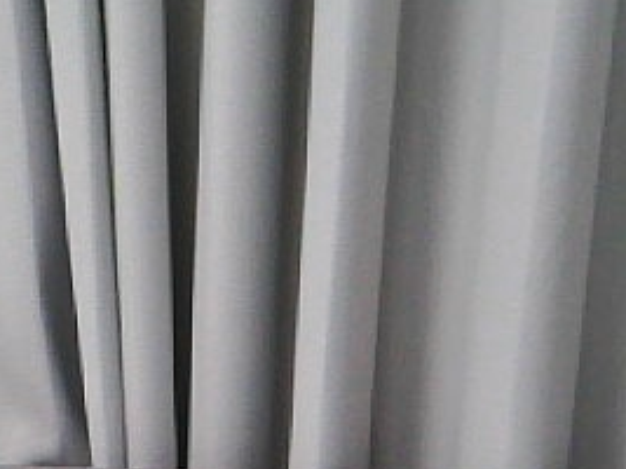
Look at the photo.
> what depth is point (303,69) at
Approx. 65.1 cm.
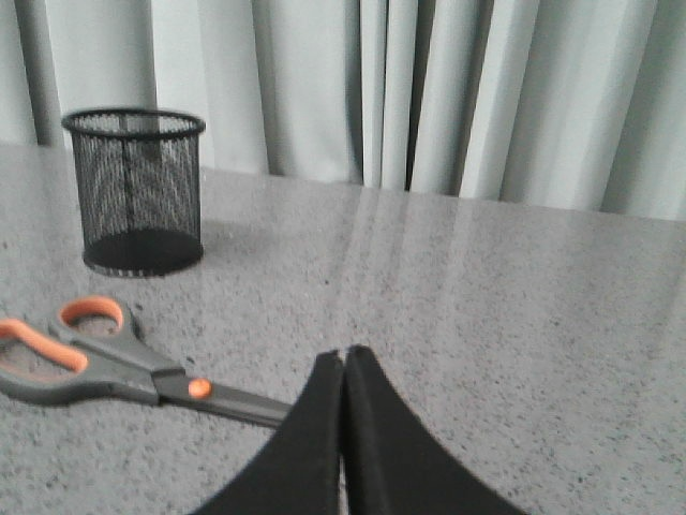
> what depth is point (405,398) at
Approx. 26.3 cm.
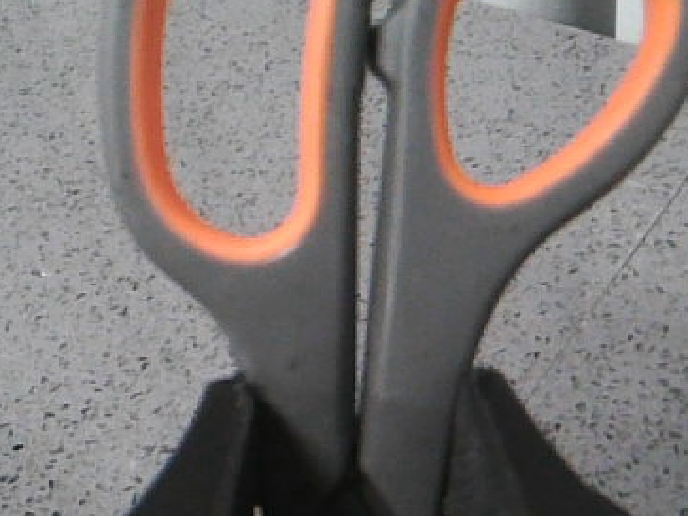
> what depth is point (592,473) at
Approx. 23.7 cm.
